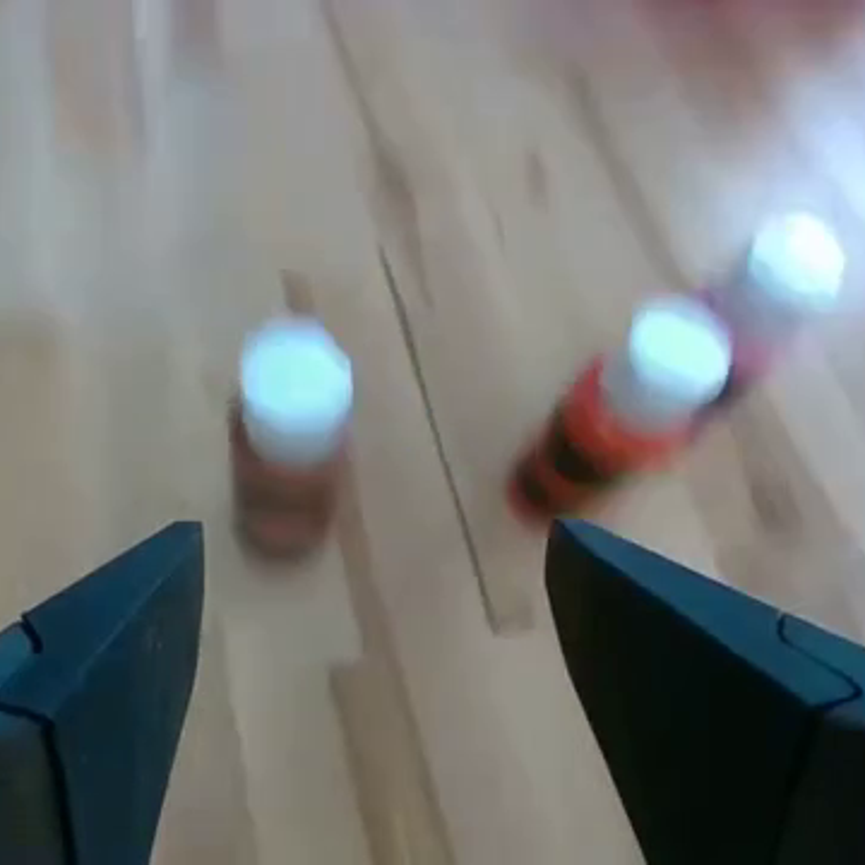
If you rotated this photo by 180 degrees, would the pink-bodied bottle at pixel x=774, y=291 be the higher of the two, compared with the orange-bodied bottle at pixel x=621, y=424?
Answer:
No.
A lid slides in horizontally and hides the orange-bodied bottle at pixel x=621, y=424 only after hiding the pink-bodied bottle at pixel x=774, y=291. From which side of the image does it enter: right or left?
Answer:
Right.
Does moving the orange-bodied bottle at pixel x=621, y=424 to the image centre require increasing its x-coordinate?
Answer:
No.
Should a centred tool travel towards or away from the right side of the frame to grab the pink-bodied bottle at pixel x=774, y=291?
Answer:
Towards.
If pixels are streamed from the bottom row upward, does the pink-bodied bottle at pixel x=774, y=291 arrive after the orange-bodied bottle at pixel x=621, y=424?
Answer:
Yes.
